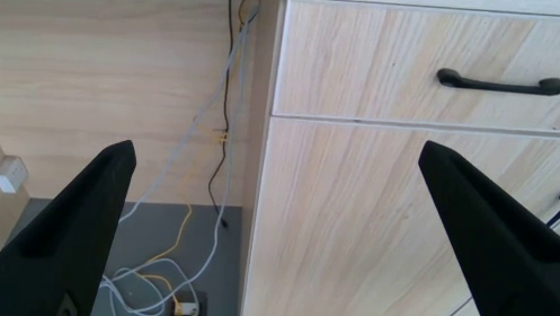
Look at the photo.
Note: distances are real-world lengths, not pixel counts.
| line length pixel column 29, row 78 to pixel column 551, row 284 | 109.7 centimeters |
| 3D dist pixel column 500, row 50 to pixel column 338, row 20 | 14.0 centimeters |
| depth to pixel column 551, row 284 | 7.8 centimeters |
| front-most of pixel column 78, row 0, pixel column 491, row 308 | pixel column 491, row 308 |
| camera-to-pixel column 338, row 20 distance | 30.5 centimeters |
| depth of pixel column 29, row 78 | 91.0 centimeters |
